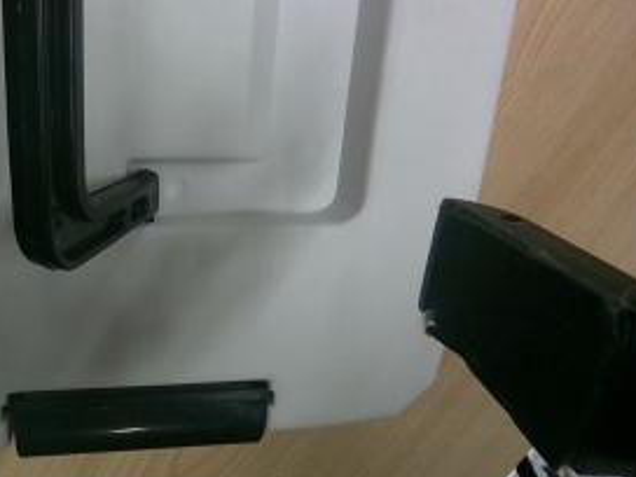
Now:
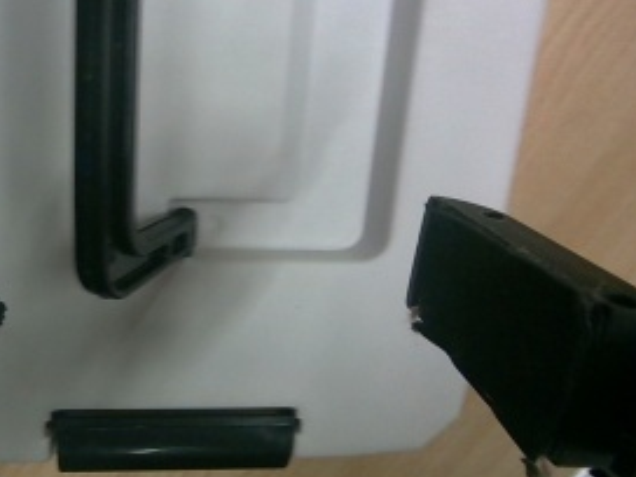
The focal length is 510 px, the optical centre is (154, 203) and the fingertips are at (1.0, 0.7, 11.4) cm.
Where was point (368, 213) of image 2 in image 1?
[342, 176]
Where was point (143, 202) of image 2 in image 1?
[94, 163]
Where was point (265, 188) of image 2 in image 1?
[231, 148]
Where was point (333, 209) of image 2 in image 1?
[304, 170]
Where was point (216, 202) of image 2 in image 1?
[179, 163]
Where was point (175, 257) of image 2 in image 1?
[135, 223]
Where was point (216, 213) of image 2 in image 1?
[179, 175]
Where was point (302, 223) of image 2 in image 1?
[273, 184]
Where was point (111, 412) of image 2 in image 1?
[70, 393]
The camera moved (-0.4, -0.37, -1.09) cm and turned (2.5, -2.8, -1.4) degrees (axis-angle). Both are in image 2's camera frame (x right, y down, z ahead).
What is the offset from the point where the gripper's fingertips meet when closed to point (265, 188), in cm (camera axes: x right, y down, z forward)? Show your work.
In image 1: (231, 148)
Lens distortion: small
With the camera's turn undone = (231, 148) rotated by (-2.5, 2.8, 1.4) degrees = (257, 172)
Disparity in y = 172 - 188 = -16 px
Pixels from centre = 172 - 203 = -31 px
Depth = (focal length * move down - pixels from centre * move ahead) / disparity = (510 * (-0.37) - (-31) * (-1.09)) / (-16) = (-188.7 - 33.79) / (-16) = -222.49 / (-16) = 13.9 cm
Right of the camera = (x - centre x) * depth / focal length = (265 - 154) * 13.9 / 510 = 3.0 cm
Down from the camera = (y - centre y) * depth / focal length = (188 - 203) * 13.9 / 510 = -0.4 cm
Offset = (right, down, depth) - fingertips = (3.0, -0.4, 13.9) - (1.0, 0.7, 11.4) = (2.0, -1.1, 2.5) cm
If I closed now, would that point be between the fingertips? no
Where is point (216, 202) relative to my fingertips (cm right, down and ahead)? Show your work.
In image 1: (179, 163)
Lens distortion: small
With the camera's turn undone = (179, 163) rotated by (-2.5, 2.8, 1.4) degrees = (205, 186)
Disparity in y = 186 - 202 = -16 px
Pixels from centre = 186 - 203 = -17 px
Depth = (focal length * move down - pixels from centre * move ahead) / disparity = (510 * (-0.37) - (-17) * (-1.09)) / (-16) = (-188.7 - 18.53) / (-16) = -207.23 / (-16) = 13.0 cm
Right of the camera = (x - centre x) * depth / focal length = (216 - 154) * 13.0 / 510 = 1.6 cm
Down from the camera = (y - centre y) * depth / focal length = (202 - 203) * 13.0 / 510 = 0.0 cm
Offset = (right, down, depth) - fingertips = (1.6, 0.0, 13.0) - (1.0, 0.7, 11.4) = (0.6, -0.7, 1.6) cm
If I closed now, would that point be between the fingertips? no
